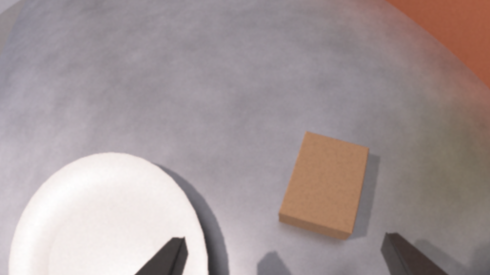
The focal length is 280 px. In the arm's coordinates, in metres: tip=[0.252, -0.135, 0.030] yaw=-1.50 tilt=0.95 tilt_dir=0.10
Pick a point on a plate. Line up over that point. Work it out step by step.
Plate: at (101, 248)
Spot straight below the gripper: (284, 263)
Offset right in the picture: about -0.135 m
Offset up in the picture: about 0.001 m
Picture right, in the arm's axes = (cos(yaw), sin(yaw)) = (cos(-1.50), sin(-1.50)) = (0.071, -0.997)
Picture up, in the arm's axes = (-sin(yaw), cos(yaw)) = (0.997, 0.071)
Move = offset right * picture right + offset up * picture up = -0.135 * (0.071, -0.997) + 0.001 * (0.997, 0.071) = (-0.009, 0.135) m
Target = tip + move = (0.252, -0.135) + (-0.009, 0.135) = (0.243, 0.000) m
Distance to move = sqrt((-0.009)^2 + 0.135^2) = 0.135 m
Already lined up (within 0.02 m)? 0.135 >= 0.02, so no
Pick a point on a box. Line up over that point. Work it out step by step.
Box: at (325, 186)
Spot straight below the gripper: (284, 263)
Offset right in the picture: about 0.027 m
Offset up in the picture: about 0.044 m
Picture right, in the arm's axes = (cos(yaw), sin(yaw)) = (cos(-1.50), sin(-1.50)) = (0.071, -0.997)
Picture up, in the arm's axes = (-sin(yaw), cos(yaw)) = (0.997, 0.071)
Move = offset right * picture right + offset up * picture up = 0.027 * (0.071, -0.997) + 0.044 * (0.997, 0.071) = (0.046, -0.024) m
Target = tip + move = (0.252, -0.135) + (0.046, -0.024) = (0.298, -0.159) m
Distance to move = sqrt(0.046^2 + (-0.024)^2) = 0.052 m
Already lined up (within 0.02 m)? 0.052 >= 0.02, so no
